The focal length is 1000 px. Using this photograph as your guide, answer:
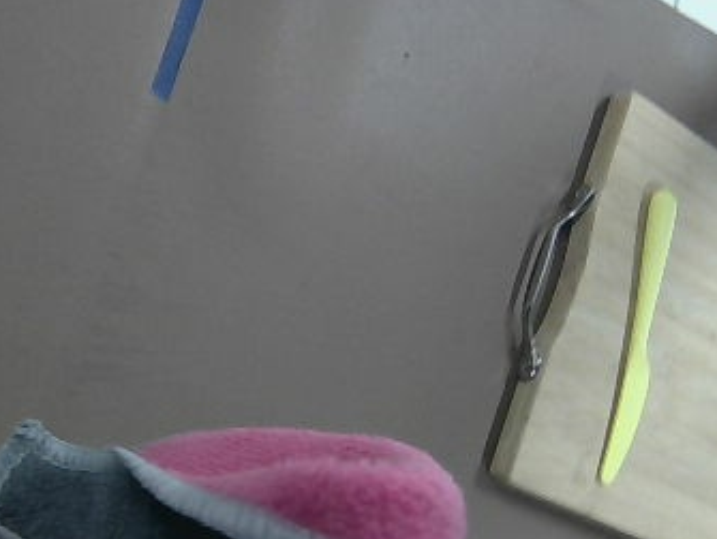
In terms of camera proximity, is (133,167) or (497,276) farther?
(497,276)

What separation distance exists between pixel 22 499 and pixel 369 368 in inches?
13.32

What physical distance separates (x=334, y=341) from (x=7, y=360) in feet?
0.549

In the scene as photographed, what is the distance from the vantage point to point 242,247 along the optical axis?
48.3cm

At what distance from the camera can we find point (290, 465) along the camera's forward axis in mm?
174

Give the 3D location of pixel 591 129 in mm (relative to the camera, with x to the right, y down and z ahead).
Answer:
(137, -82, 607)

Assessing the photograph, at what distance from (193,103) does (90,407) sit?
0.150 m

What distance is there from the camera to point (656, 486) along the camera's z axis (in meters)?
0.621

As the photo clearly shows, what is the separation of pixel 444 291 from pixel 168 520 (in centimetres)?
38.0

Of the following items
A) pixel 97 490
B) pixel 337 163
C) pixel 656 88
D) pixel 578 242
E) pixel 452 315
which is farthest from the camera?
pixel 656 88

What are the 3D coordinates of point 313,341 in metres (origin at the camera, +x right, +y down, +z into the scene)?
(-0.023, 0.036, 0.504)

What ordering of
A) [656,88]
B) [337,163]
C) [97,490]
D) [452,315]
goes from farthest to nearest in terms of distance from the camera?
[656,88], [452,315], [337,163], [97,490]

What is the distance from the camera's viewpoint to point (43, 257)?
0.429m

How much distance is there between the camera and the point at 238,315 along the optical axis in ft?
1.579

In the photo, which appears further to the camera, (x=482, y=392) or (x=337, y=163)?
(x=482, y=392)

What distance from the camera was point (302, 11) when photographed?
0.500m

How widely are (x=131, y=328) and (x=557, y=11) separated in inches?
12.32

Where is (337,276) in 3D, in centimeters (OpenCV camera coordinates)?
(-1.1, 0.4, 51.2)

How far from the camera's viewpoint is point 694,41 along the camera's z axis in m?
0.654

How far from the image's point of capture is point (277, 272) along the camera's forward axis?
1.618 feet

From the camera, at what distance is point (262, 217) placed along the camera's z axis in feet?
1.602

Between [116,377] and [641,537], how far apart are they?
346mm

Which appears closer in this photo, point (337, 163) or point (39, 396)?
point (39, 396)
